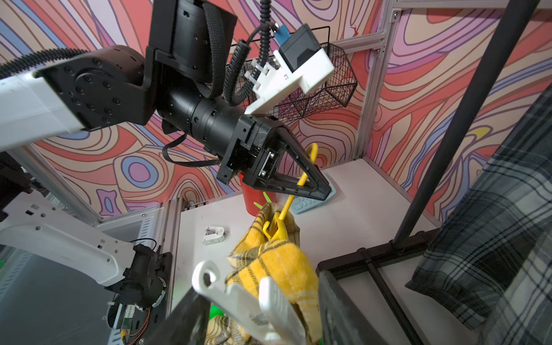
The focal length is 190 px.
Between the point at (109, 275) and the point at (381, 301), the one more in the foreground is the point at (381, 301).
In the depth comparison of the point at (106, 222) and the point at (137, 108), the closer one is the point at (137, 108).
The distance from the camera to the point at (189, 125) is 8.6 in.
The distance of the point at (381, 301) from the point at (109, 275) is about 17.9 in.
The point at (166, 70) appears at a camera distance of 8.0 in.
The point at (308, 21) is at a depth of 19.8 in.
